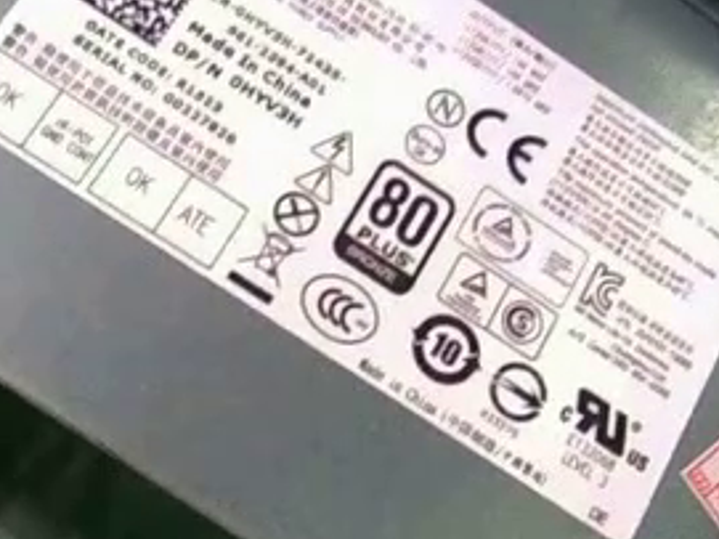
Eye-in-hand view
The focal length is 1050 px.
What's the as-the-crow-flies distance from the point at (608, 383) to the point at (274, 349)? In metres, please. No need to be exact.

My estimate is 0.03 metres.

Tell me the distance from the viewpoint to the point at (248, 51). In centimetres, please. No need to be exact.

11 centimetres or so.

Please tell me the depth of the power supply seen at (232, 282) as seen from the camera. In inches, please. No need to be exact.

It's about 4 inches away.

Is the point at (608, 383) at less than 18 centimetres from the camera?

yes

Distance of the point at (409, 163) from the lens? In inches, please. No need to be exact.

It's roughly 4 inches from the lens.

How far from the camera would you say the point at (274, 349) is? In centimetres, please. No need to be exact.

Around 10 centimetres.

